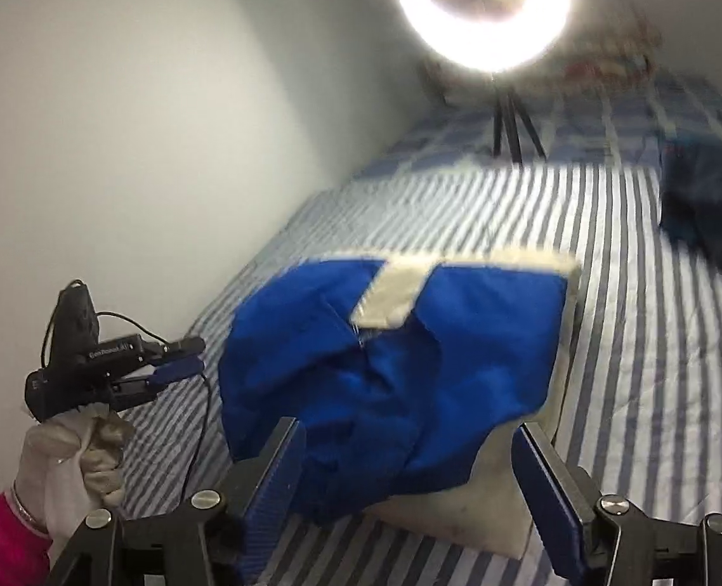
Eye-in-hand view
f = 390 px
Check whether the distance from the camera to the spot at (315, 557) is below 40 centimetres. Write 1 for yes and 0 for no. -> 1
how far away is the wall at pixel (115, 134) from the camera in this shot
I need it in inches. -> It's 19.9 inches away.
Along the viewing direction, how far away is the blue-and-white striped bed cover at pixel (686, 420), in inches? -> The blue-and-white striped bed cover at pixel (686, 420) sits about 7.8 inches away.
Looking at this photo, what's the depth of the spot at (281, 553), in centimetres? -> Roughly 25.4 centimetres from the viewpoint.
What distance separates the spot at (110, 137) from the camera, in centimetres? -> Close to 49.9 centimetres.
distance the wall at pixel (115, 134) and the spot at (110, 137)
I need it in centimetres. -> Around 1.0 centimetres.
